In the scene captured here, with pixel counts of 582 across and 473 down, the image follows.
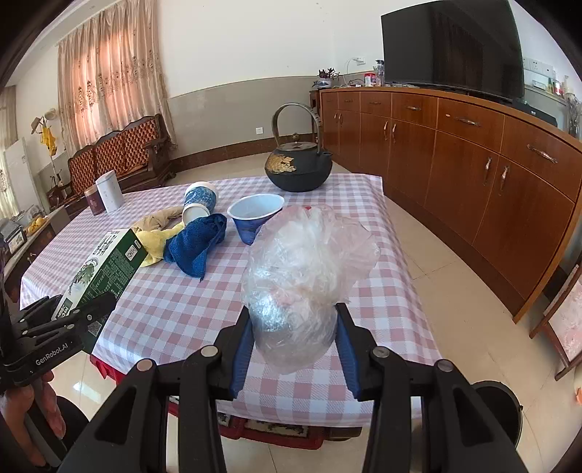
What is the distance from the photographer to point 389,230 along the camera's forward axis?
352mm

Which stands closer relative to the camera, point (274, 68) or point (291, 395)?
point (291, 395)

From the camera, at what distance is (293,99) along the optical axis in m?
2.275

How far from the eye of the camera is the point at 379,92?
3.608 feet

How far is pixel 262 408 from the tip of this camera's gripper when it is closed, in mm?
113

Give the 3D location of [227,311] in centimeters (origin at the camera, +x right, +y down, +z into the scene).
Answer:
(-7.5, 6.9, 23.7)

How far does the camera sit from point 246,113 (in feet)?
7.440

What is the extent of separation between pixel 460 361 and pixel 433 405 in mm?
764

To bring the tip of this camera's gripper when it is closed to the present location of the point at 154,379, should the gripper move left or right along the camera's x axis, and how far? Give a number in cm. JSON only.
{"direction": "left", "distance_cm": 4.8}

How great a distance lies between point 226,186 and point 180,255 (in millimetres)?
314

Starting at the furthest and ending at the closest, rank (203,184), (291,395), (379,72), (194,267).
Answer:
(379,72), (203,184), (194,267), (291,395)

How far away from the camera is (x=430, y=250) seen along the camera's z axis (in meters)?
0.964

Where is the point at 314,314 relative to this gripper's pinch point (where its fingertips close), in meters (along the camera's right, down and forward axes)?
(0.007, -0.010, -0.039)

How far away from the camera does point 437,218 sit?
1002 mm

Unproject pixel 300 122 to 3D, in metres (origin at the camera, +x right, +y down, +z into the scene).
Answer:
(0.086, -1.617, 2.482)

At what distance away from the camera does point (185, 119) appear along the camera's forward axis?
6.926 feet

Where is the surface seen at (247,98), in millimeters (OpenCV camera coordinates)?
(-552, -1799, 2158)

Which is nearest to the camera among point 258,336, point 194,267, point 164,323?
point 258,336

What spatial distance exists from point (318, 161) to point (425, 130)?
90.1 cm

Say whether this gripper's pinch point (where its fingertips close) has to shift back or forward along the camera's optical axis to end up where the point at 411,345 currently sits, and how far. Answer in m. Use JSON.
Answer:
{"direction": "forward", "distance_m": 0.051}

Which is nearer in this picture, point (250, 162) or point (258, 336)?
point (258, 336)

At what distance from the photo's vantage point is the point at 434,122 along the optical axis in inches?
31.39

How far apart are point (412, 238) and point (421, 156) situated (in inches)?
17.73

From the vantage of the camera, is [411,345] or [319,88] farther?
[319,88]

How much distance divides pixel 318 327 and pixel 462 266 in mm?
1108

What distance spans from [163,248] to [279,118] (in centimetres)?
265.5

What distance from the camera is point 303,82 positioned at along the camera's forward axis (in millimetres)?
2151
